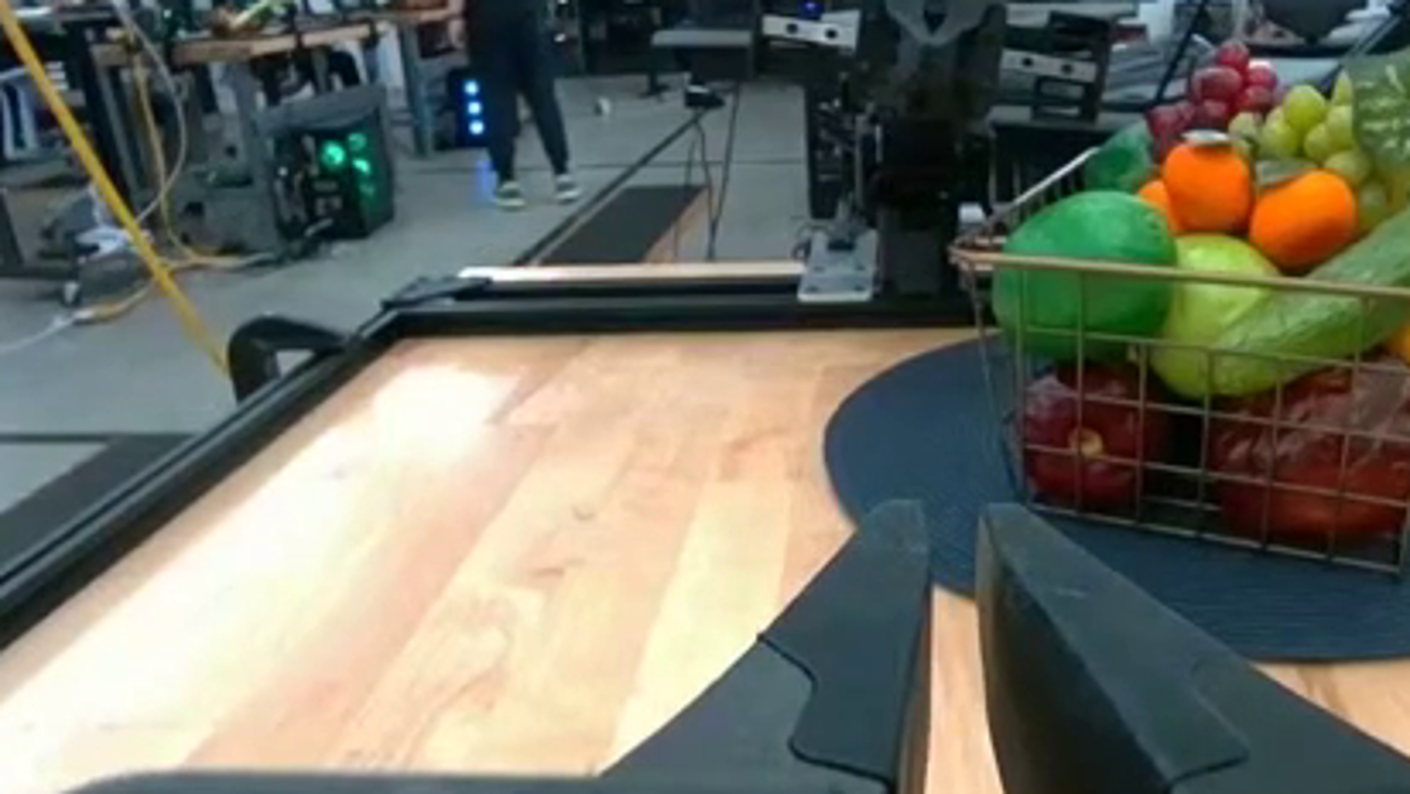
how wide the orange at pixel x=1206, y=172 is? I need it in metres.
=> Close to 0.036 m.
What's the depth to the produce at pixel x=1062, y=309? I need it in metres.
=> The produce at pixel x=1062, y=309 sits about 0.440 m away.
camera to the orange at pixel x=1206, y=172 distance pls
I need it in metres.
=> Roughly 0.478 m.
